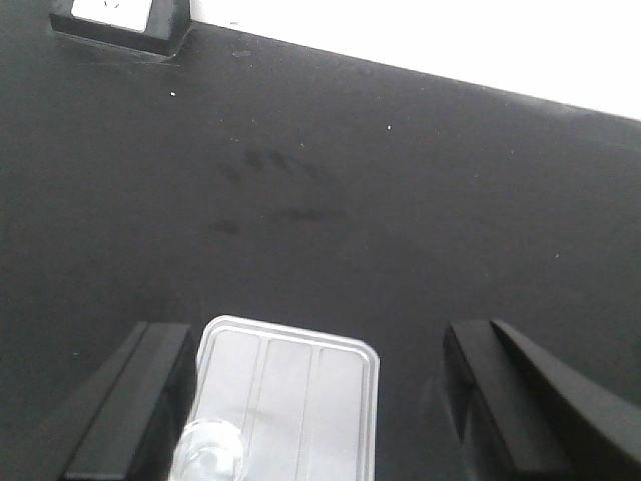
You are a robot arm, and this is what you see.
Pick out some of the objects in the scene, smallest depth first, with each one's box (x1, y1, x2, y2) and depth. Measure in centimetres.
- clear plastic cup: [169, 419, 244, 481], 36.0 cm
- white divided tray: [189, 316, 379, 481], 39.3 cm

